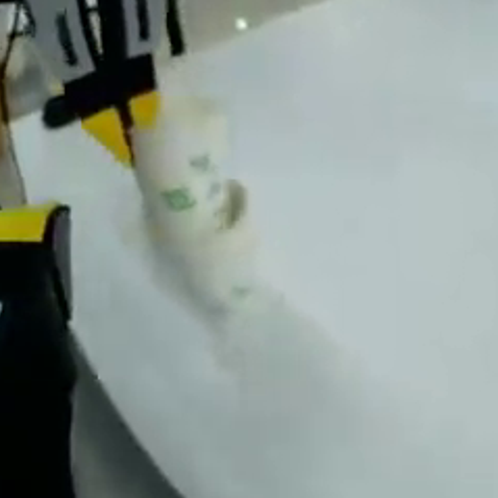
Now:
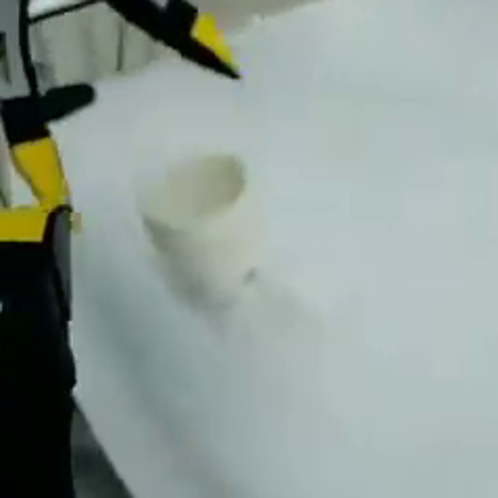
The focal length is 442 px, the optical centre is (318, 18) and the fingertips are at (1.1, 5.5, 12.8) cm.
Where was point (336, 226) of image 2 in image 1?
[331, 226]
